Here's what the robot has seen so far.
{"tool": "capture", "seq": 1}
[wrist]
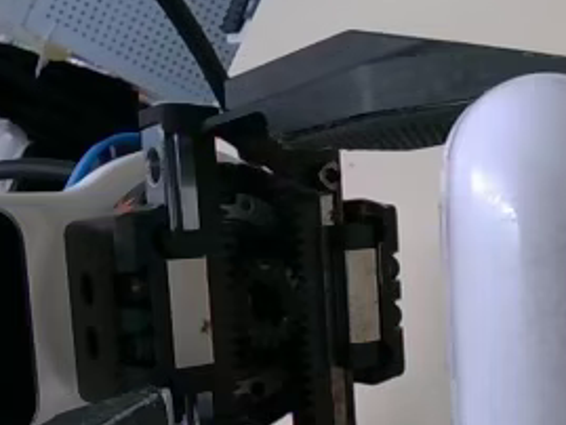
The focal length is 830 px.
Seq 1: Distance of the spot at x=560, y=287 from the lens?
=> 81 millimetres
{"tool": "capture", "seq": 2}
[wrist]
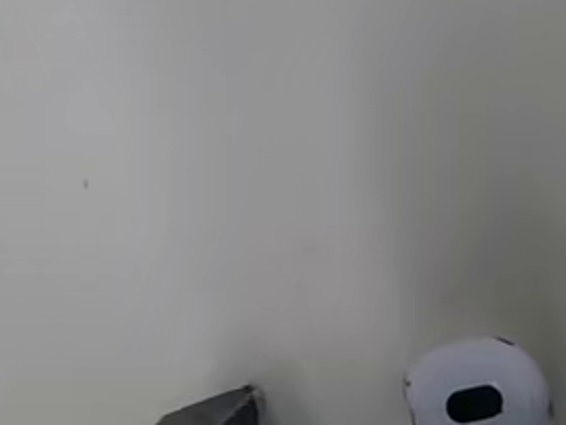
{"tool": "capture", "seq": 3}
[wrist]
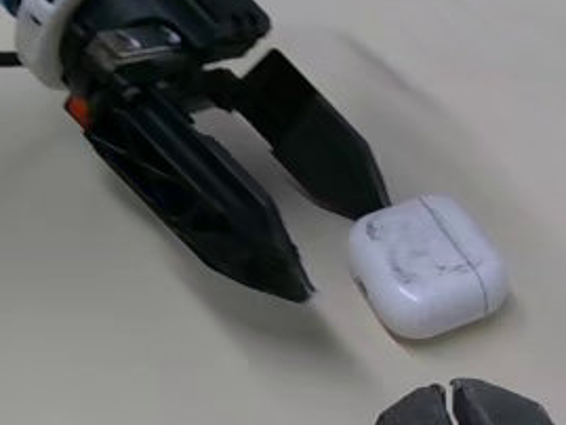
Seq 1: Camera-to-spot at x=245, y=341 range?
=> 154 millimetres
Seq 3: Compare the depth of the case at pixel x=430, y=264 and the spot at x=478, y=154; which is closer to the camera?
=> the case at pixel x=430, y=264
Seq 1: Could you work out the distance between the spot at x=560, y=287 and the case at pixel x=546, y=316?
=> 3 millimetres
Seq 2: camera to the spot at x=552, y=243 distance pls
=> 92 millimetres
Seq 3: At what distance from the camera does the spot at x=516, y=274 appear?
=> 272 millimetres
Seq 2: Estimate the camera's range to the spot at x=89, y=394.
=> 105 millimetres
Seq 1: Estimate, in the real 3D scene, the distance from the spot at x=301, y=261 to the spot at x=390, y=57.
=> 61 millimetres
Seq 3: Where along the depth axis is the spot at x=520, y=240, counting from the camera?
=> 284 millimetres
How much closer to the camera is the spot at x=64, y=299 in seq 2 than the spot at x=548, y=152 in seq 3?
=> 217 millimetres
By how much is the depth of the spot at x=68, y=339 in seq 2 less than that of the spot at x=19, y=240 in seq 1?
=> 46 millimetres
